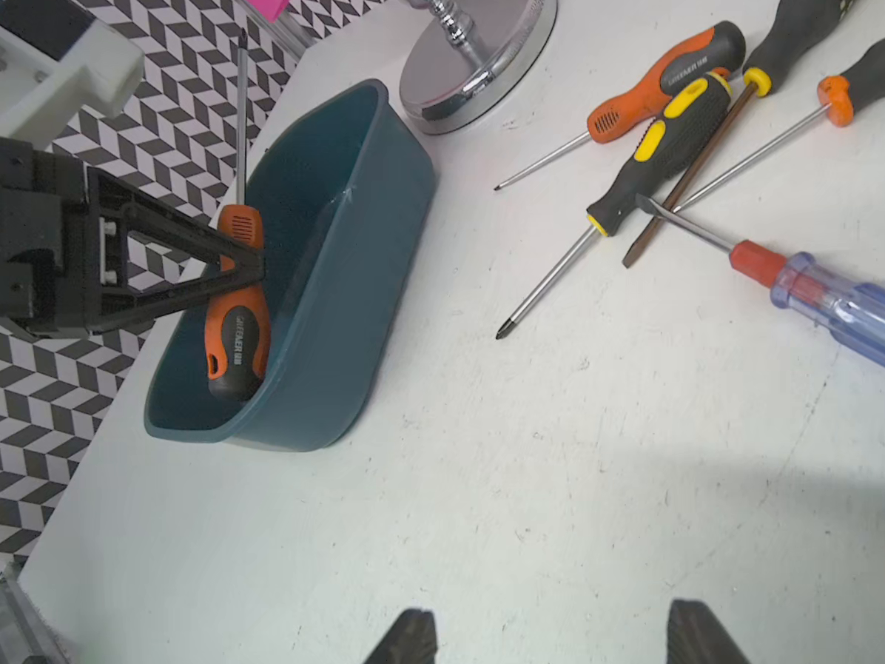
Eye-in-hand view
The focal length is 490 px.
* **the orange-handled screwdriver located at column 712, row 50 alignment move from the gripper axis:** right by 9 cm, up by 10 cm
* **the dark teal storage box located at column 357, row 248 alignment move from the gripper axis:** left by 9 cm, up by 0 cm
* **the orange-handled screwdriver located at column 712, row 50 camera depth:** 23 cm
